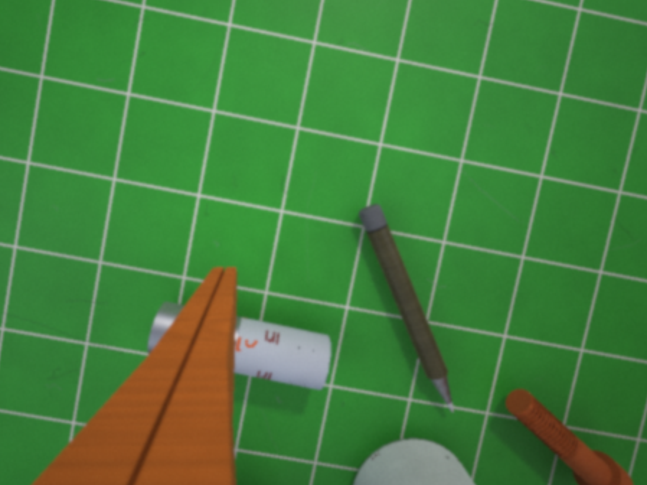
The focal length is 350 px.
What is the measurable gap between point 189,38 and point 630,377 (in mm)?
248

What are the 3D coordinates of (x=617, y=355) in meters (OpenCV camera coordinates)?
(0.132, 0.050, 0.182)

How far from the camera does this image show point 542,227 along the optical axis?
0.550 ft

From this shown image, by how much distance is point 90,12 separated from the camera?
0.412 ft

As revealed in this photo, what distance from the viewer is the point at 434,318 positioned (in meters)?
0.17

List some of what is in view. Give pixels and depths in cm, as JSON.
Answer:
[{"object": "bolt", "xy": [574, 452], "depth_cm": 16.9}, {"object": "battery", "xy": [265, 350], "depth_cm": 13.8}, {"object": "pen", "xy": [407, 299], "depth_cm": 15.4}]

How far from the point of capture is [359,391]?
169 mm

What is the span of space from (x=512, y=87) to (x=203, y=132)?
134 mm

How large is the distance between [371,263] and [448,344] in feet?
0.17

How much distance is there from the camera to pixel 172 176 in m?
0.14

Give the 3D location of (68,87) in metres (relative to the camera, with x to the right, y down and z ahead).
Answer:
(-0.107, -0.064, 0.129)

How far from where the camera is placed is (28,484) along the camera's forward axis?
0.508ft

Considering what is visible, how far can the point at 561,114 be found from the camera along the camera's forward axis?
6.31 inches

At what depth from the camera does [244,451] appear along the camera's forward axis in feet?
0.54

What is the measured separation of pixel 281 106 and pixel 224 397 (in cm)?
11.8
